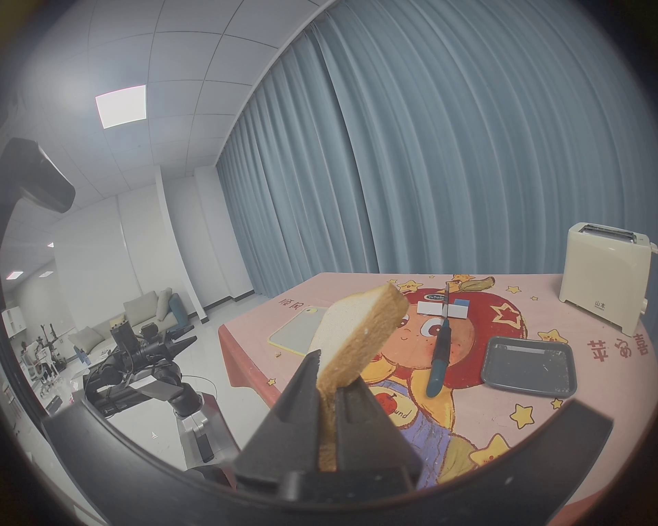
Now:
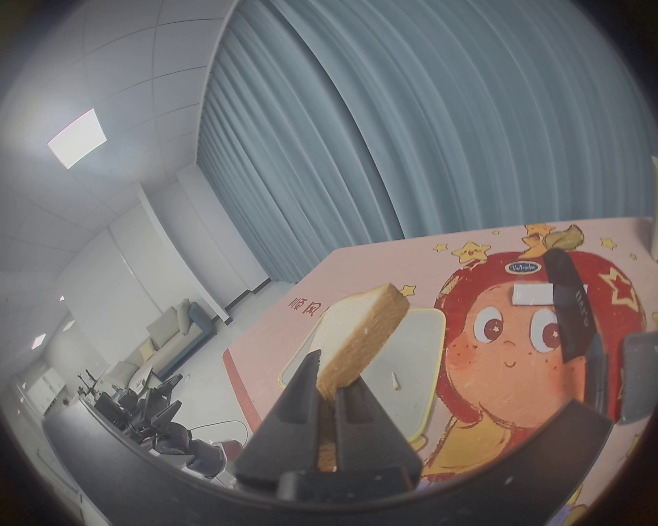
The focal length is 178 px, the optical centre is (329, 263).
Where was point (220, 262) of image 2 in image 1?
[211, 263]
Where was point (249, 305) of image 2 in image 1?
[228, 311]
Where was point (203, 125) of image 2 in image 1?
[233, 134]
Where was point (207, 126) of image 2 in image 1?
[236, 137]
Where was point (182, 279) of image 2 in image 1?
[171, 269]
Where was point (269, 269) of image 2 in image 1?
[255, 282]
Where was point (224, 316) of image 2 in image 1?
[202, 315]
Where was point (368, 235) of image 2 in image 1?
[351, 269]
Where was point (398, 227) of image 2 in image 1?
[376, 266]
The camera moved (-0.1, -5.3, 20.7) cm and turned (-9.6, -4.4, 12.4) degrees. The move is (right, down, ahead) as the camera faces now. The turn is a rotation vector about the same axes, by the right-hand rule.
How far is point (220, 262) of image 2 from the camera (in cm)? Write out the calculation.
In image 1: (211, 263)
Lens distortion: too large to triangulate
Depth by eye ≈ 324.6 cm
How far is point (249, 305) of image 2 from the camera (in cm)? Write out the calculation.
In image 1: (228, 311)
Lens distortion: too large to triangulate
Depth by eye ≈ 301.1 cm
